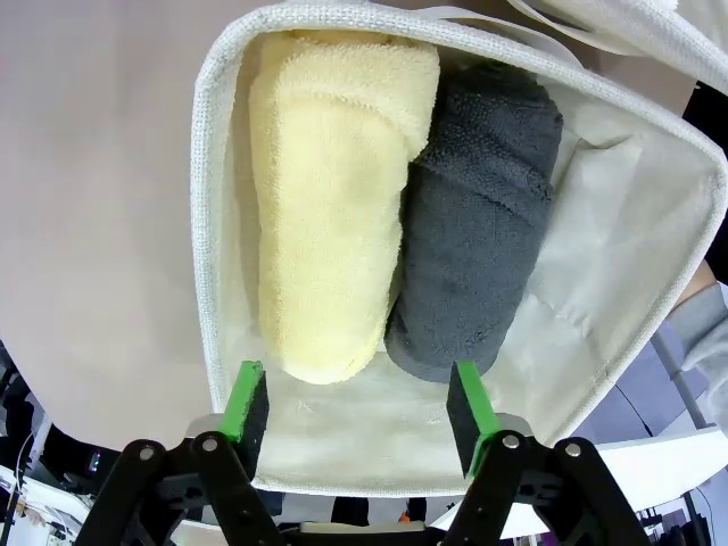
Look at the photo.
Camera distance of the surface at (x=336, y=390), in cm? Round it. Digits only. 32
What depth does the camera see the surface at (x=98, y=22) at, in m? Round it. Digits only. 0.17
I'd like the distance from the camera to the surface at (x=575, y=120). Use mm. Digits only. 202
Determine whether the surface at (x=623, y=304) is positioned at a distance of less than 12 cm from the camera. no
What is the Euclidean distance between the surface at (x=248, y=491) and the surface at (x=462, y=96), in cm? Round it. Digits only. 16
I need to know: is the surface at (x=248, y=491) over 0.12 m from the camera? no
